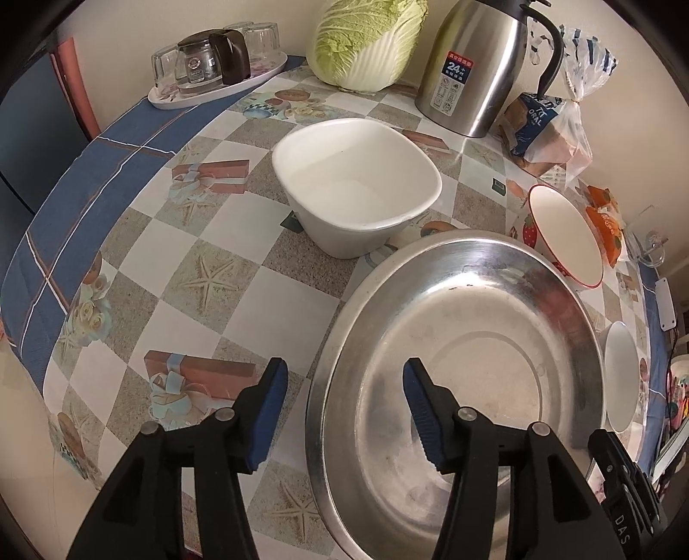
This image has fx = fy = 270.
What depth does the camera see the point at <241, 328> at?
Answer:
~17.5cm
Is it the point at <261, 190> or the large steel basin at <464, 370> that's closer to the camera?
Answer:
the large steel basin at <464, 370>
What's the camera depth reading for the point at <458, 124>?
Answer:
~29.1cm
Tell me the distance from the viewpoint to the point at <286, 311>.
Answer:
~18.3cm
